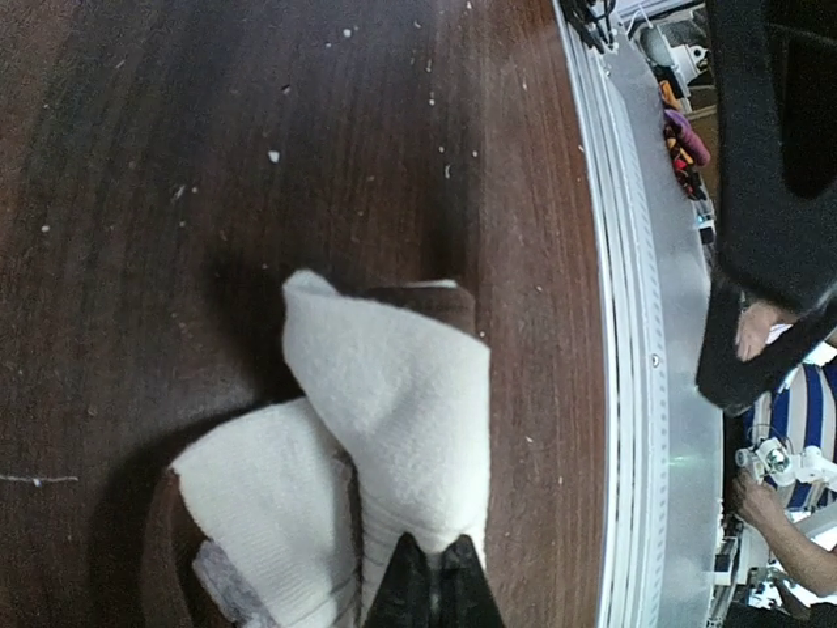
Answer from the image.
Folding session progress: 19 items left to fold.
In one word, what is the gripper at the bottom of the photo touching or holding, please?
Socks

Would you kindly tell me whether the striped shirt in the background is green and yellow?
No, it's blue and white.

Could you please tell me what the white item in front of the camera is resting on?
It is resting on a dark brown wood-grain surface.

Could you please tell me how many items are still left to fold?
19 items

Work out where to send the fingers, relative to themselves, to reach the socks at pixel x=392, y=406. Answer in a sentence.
My fingers reach the socks at pixel x=392, y=406 once I move 0.8 cm left, 3.9 cm up and 0.6 cm forward.

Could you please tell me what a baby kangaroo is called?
A joey

